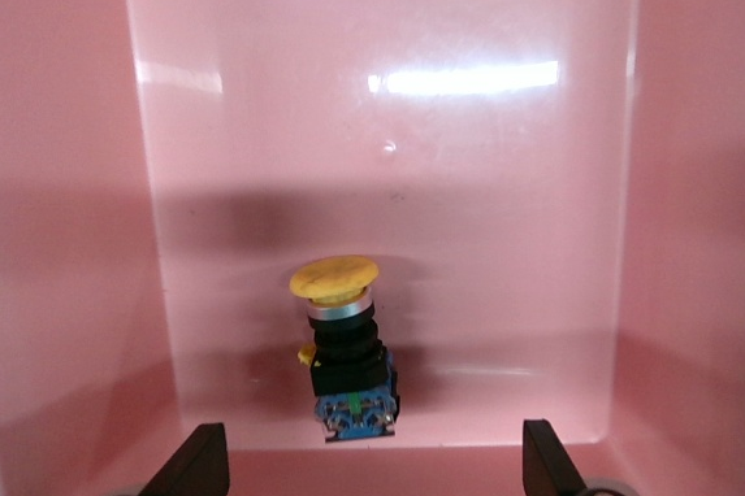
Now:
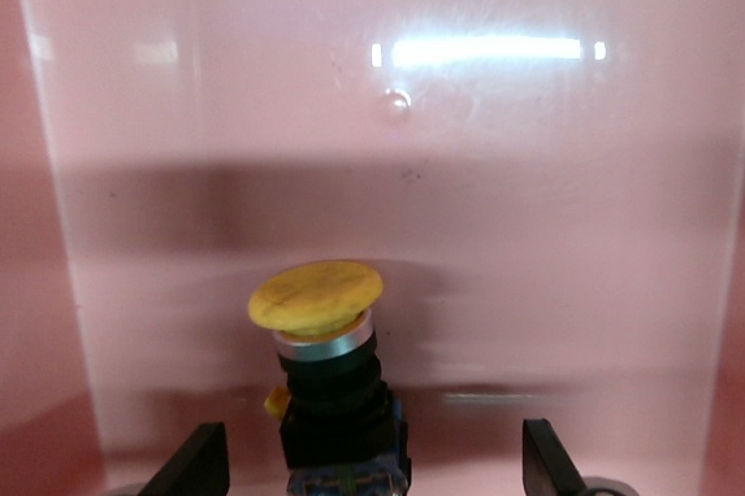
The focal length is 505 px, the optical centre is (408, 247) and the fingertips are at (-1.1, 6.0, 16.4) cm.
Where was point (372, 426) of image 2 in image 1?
[372, 366]
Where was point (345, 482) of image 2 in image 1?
[354, 406]
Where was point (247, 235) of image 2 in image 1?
[285, 239]
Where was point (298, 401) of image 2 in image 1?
[321, 349]
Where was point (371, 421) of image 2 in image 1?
[371, 363]
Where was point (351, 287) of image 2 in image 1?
[358, 271]
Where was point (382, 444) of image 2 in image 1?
[379, 378]
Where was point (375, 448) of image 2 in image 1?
[374, 381]
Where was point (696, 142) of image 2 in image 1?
[590, 172]
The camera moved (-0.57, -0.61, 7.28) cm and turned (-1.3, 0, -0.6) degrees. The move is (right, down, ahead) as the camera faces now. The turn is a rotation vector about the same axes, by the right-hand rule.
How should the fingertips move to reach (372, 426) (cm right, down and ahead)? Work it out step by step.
Same point in image 1: (372, 366)
Lens distortion: small
Corrected for the turn = (372, 366) rotated by (1.3, 0, 0.6) degrees = (371, 354)
Parallax in y = 354 − 426 = -72 px
Pixels from centre = 354 − 247 = 107 px
Depth = (focal length × move down − pixels from centre × move ahead) ÷ parallax = (505 × (-0.61) − 107 × 7.28) ÷ (-72) = (-308.05 − 778.96) ÷ (-72) = -1087.01 ÷ (-72) = 15.1 cm
Right of the camera = (x − centre x) × depth ÷ focal length = (372 − 408) × 15.1 ÷ 505 = -1.1 cm
Down from the camera = (y − centre y) × depth ÷ focal length = (426 − 247) × 15.1 ÷ 505 = 5.4 cm
Offset = (right, down, depth) − fingertips = (-1.1, 5.4, 15.1) − (-1.1, 6.0, 16.4) = (0.0, -0.6, -1.3) cm
Between the fingers? yes
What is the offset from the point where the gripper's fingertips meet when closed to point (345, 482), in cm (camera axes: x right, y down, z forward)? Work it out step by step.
Same point in image 1: (354, 406)
Lens distortion: small
Corrected for the turn = (354, 406) rotated by (1.3, 0, 0.6) degrees = (353, 393)
Parallax in y = 393 − 482 = -89 px
Pixels from centre = 393 − 247 = 146 px
Depth = (focal length × move down − pixels from centre × move ahead) ÷ parallax = (505 × (-0.61) − 146 × 7.28) ÷ (-89) = (-308.05 − 1062.88) ÷ (-89) = -1370.93 ÷ (-89) = 15.4 cm
Right of the camera = (x − centre x) × depth ÷ focal length = (345 − 408) × 15.4 ÷ 505 = -1.9 cm
Down from the camera = (y − centre y) × depth ÷ focal length = (482 − 247) × 15.4 ÷ 505 = 7.2 cm
Offset = (right, down, depth) − fingertips = (-1.9, 7.2, 15.4) − (-1.1, 6.0, 16.4) = (-0.8, 1.2, -1.0) cm
Between the fingers? maybe
